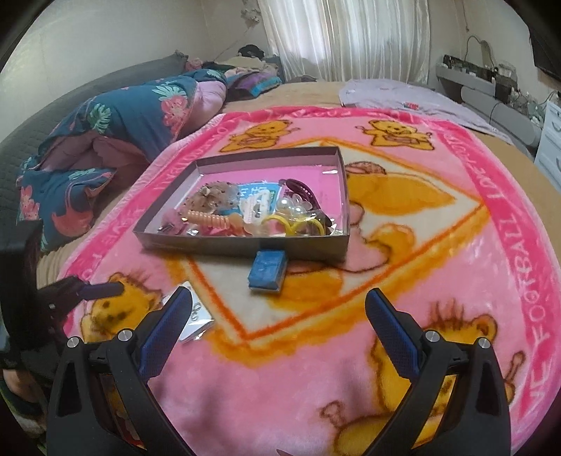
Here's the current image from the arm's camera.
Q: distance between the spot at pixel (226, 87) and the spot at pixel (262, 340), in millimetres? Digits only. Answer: 1355
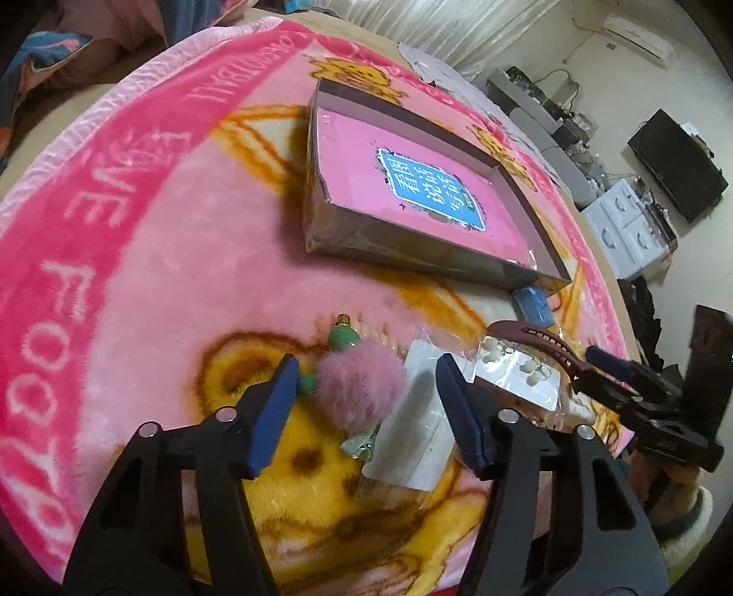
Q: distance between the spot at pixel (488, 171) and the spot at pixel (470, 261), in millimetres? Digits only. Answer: 283
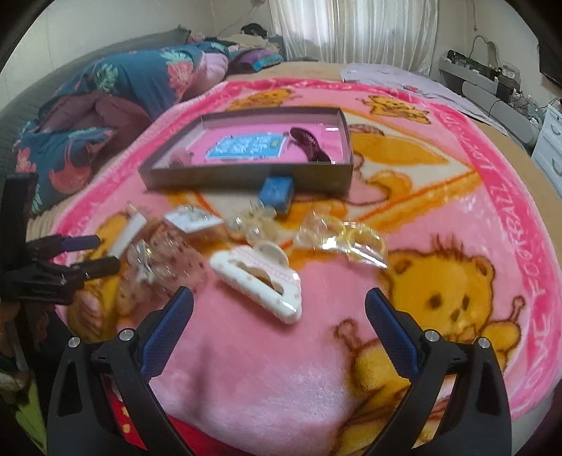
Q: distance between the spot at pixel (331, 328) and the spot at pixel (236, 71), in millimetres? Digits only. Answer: 1470
